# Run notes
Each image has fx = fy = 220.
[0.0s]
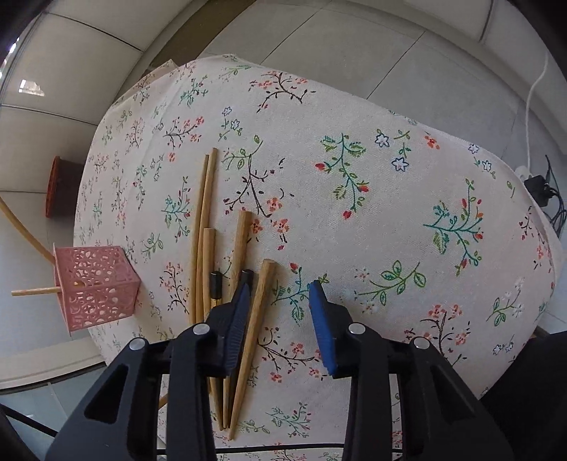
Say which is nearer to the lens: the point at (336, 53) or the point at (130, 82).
It looks like the point at (336, 53) is nearer.
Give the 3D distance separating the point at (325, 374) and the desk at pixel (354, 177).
It's about 13.6 cm.
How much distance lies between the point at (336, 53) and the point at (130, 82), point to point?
That's roughly 93.6 cm.
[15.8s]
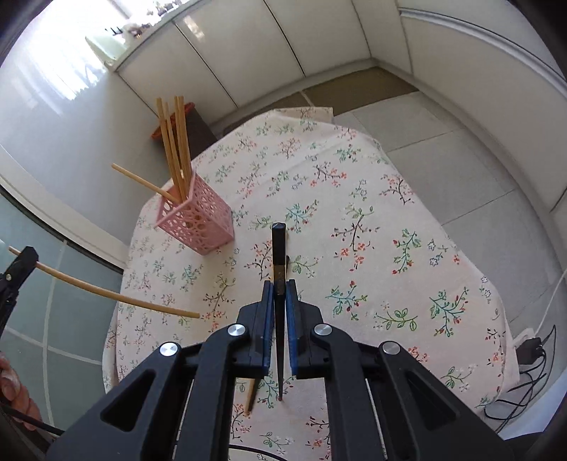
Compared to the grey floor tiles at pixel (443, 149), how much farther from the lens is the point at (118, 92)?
by 17.0 cm
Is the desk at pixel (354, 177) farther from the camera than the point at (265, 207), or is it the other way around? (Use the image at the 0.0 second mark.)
That's the point at (265, 207).
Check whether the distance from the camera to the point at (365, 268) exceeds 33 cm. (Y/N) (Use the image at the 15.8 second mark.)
N
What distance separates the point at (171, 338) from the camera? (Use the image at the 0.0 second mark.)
Maybe 19.5 cm.
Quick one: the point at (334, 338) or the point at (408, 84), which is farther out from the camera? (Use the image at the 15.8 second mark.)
The point at (408, 84), I'd say.
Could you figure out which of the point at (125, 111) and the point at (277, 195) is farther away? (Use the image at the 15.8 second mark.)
The more distant is the point at (125, 111).
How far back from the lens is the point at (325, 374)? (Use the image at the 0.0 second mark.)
Close to 13.2 cm.
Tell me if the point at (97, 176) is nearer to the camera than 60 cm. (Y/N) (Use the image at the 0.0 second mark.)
Y
